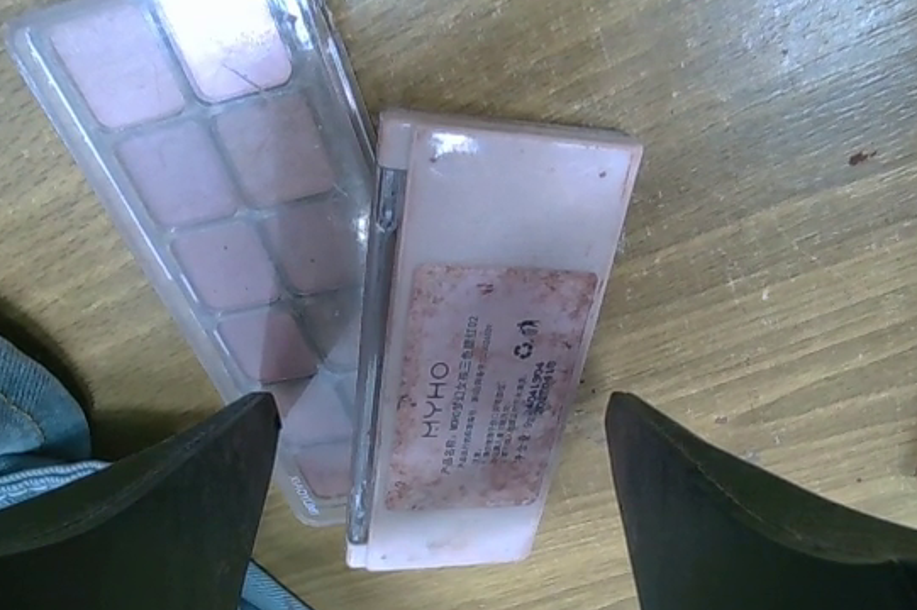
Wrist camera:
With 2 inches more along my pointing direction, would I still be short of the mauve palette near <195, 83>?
no
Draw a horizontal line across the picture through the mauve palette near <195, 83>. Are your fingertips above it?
no
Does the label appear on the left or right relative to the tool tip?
right
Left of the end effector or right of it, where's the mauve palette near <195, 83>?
left
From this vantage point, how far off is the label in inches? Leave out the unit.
5.0
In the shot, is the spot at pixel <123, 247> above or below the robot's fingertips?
above
